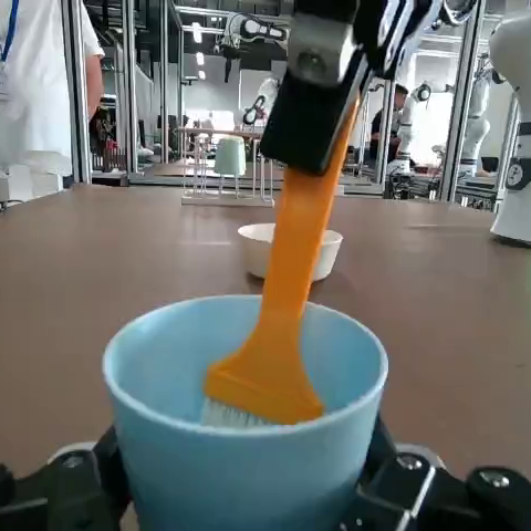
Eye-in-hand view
**Which one is the hand closer to, the blue cup at (200, 478) or the brush at (259, 386)?**
Should be the brush.

